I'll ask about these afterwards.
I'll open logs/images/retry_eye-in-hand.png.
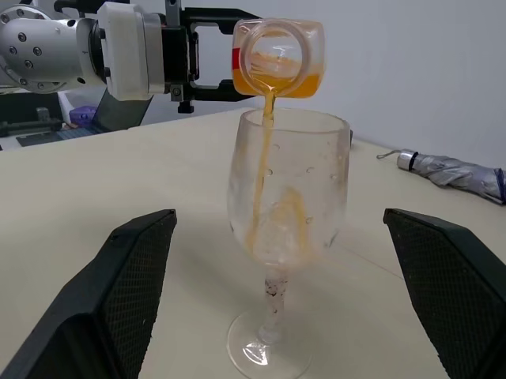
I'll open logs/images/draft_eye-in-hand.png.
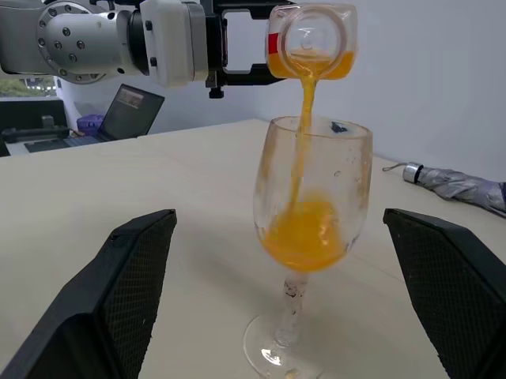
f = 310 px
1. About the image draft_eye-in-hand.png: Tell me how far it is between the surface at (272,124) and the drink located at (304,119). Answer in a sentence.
The 3D distance between the surface at (272,124) and the drink located at (304,119) comes to 0.8 inches.
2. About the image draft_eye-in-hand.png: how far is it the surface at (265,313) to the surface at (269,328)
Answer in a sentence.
distance from the surface at (265,313) to the surface at (269,328) is roughly 0.7 inches
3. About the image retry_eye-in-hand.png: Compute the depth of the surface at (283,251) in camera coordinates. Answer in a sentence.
From where the picture was taken, the surface at (283,251) is about 7.0 inches away.
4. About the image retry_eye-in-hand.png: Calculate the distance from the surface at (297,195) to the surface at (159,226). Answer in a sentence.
The surface at (297,195) and the surface at (159,226) sit about 3.7 inches from each other.
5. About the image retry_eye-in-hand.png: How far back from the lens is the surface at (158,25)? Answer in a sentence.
Seen from the camera, the surface at (158,25) lies at a depth of 7.2 inches.
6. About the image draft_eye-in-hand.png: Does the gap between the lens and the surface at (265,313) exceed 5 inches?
Yes.
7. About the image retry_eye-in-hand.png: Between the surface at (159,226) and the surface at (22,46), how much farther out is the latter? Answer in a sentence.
The extra depth of the surface at (22,46) over the surface at (159,226) is 4.8 inches.
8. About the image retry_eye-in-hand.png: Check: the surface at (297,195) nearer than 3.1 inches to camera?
No.
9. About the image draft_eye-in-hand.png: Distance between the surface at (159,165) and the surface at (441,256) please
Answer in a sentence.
A straight line from the surface at (159,165) to the surface at (441,256) would be 20.3 inches long.
